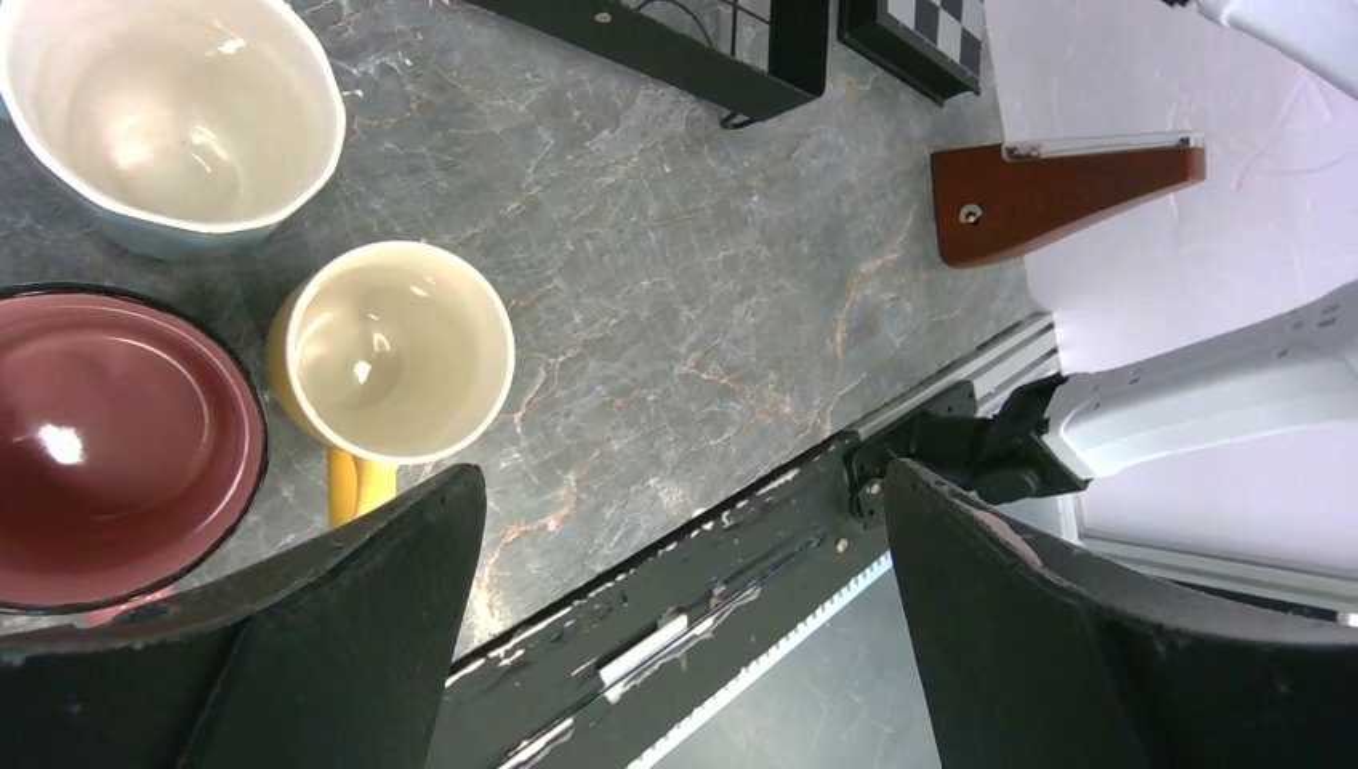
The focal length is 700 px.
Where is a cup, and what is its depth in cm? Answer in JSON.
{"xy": [388, 353], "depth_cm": 33.4}
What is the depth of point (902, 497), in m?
0.135
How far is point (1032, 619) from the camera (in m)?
0.084
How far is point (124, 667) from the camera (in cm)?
5.5
